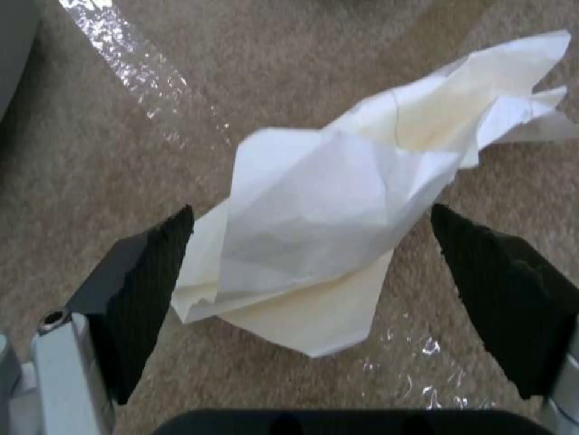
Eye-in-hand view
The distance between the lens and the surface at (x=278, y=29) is 11.0 inches.
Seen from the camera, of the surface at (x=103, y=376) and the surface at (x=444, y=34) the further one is the surface at (x=444, y=34).
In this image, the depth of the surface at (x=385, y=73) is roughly 9.5 inches.
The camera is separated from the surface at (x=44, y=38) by 12.2 inches.
